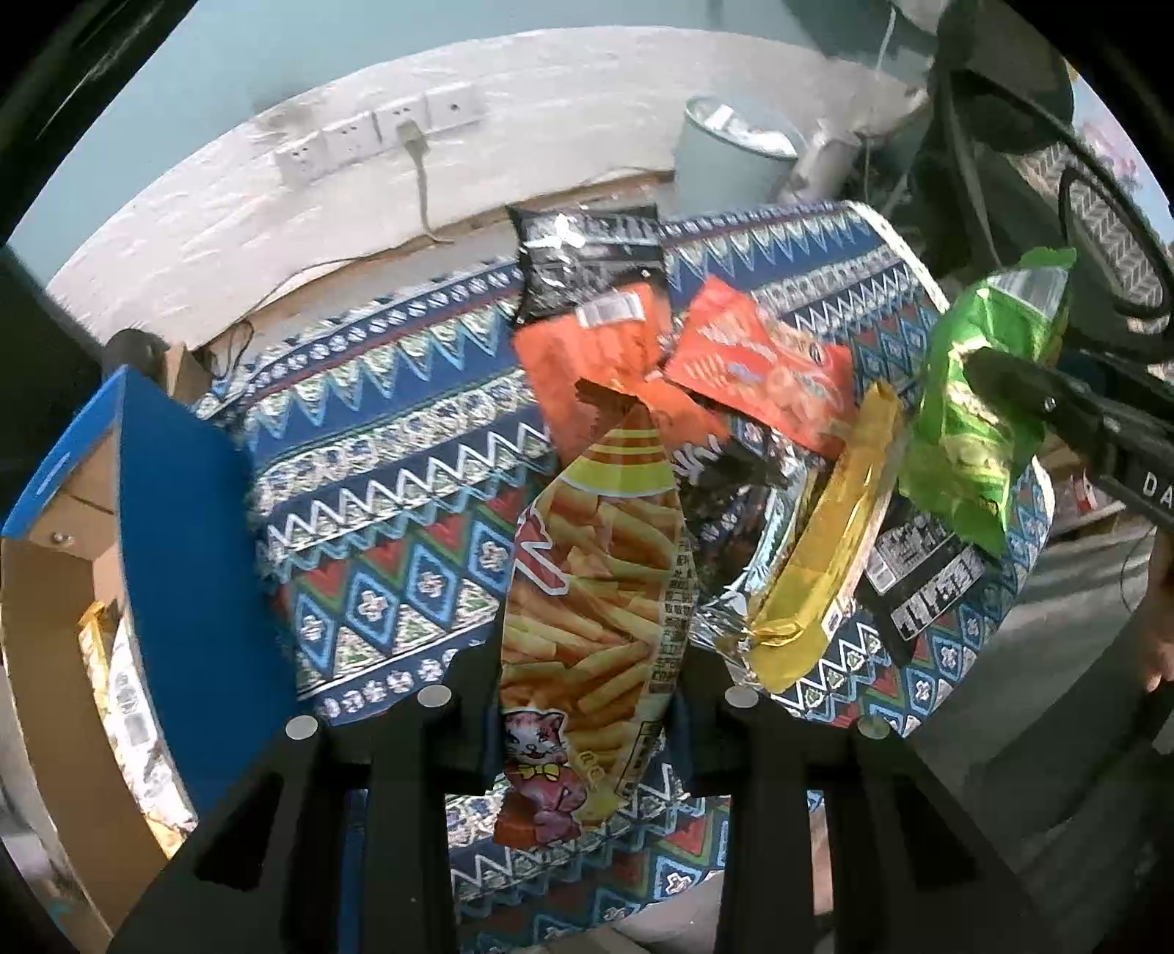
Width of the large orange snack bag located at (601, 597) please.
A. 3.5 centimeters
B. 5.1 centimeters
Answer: A
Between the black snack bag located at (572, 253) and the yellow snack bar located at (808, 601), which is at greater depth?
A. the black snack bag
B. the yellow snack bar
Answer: A
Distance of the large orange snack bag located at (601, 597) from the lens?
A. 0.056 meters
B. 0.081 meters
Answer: B
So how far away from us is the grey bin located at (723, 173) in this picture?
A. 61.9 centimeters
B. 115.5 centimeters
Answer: A
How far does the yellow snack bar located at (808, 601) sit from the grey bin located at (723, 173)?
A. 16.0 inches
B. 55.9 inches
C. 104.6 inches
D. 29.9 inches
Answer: D
